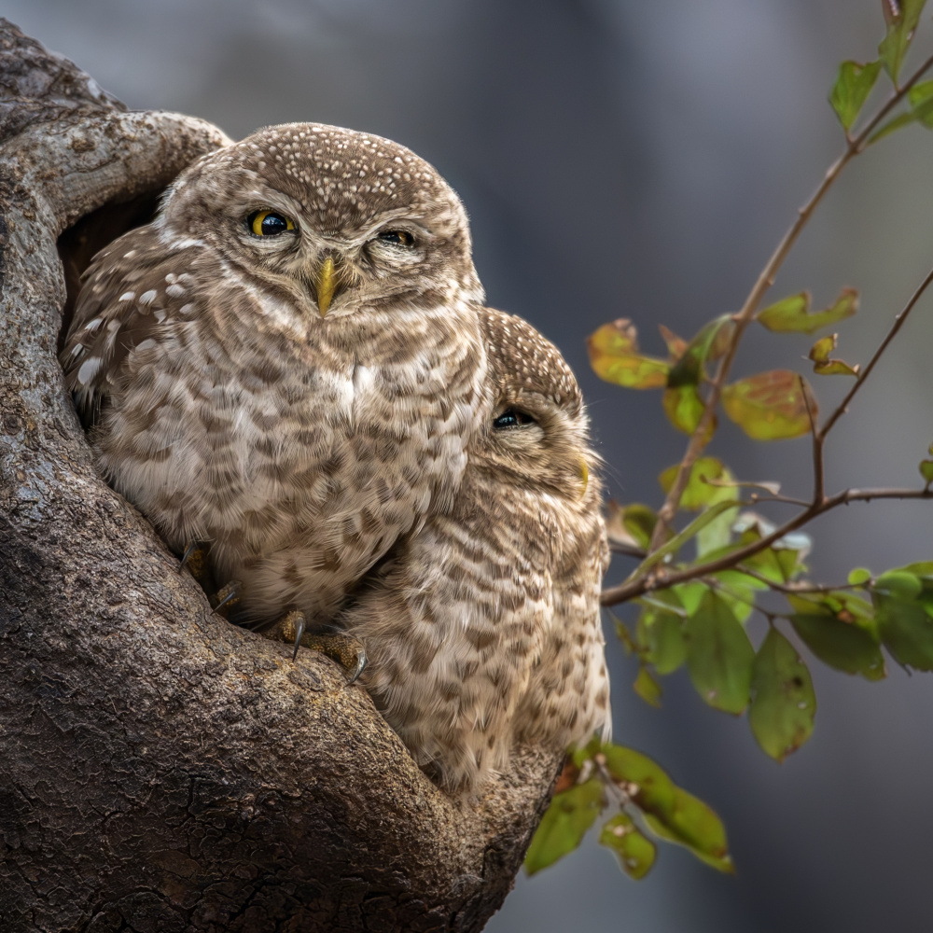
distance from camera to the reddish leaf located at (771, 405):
43.1 cm
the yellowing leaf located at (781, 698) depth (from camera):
40.4 cm
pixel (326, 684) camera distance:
32.6 cm
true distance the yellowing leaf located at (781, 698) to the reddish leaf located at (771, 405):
9.1 cm
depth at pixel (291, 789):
31.1 cm
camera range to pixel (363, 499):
33.0 cm
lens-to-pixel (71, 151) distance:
34.6 cm
